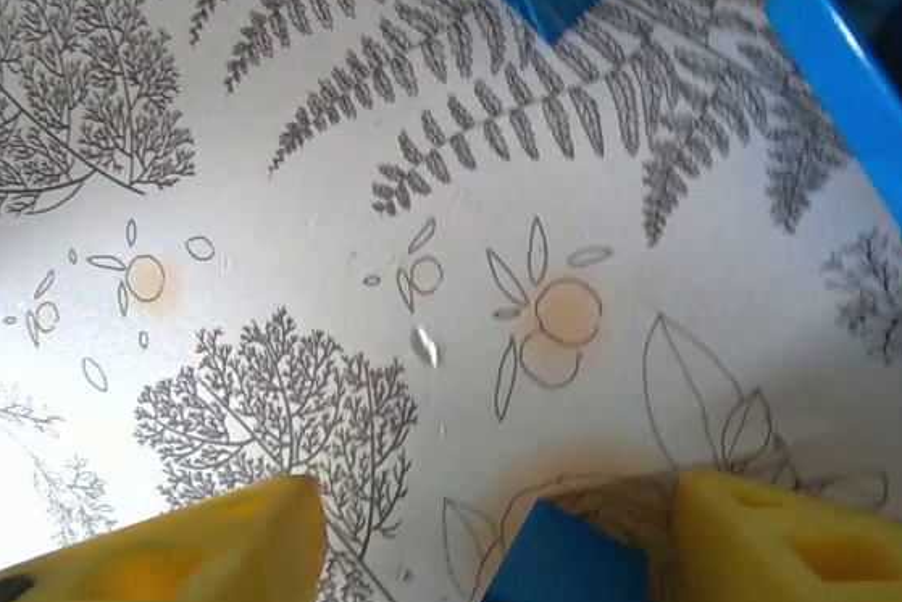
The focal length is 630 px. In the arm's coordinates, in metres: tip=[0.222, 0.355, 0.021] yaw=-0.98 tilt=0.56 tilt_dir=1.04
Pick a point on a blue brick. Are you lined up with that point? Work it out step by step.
Blue brick: pixel (568, 594)
Going straight down, the gripper lands at: (511, 488)
Offset right in the picture: about 0.011 m
Offset up in the picture: about -0.006 m
Picture right, in the arm's axes = (cos(yaw), sin(yaw)) = (cos(-0.98), sin(-0.98)) = (0.557, -0.830)
Picture up, in the arm's axes = (-sin(yaw), cos(yaw)) = (0.830, 0.557)
Move = offset right * picture right + offset up * picture up = 0.011 * (0.557, -0.830) + (-0.006) * (0.830, 0.557) = (0.001, -0.012) m
Goal = tip + move = (0.222, 0.355) + (0.001, -0.012) = (0.223, 0.343) m
Length of the move = sqrt(0.001^2 + (-0.012)^2) = 0.012 m
Lined up (within 0.02 m)? 0.012 < 0.02, so yes
